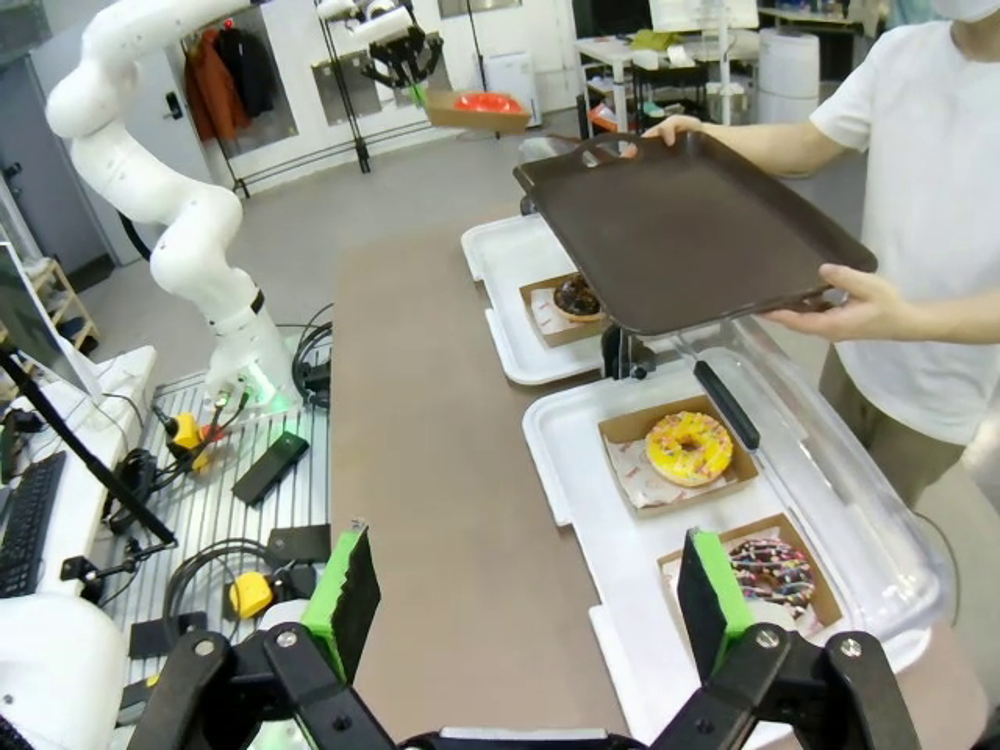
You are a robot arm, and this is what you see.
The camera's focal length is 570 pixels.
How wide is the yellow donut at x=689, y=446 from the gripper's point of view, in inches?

3.7 in

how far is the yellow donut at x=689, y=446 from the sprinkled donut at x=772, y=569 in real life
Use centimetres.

17.5 cm

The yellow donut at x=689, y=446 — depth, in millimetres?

598 mm

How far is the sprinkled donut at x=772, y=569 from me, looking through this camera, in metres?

0.462 m

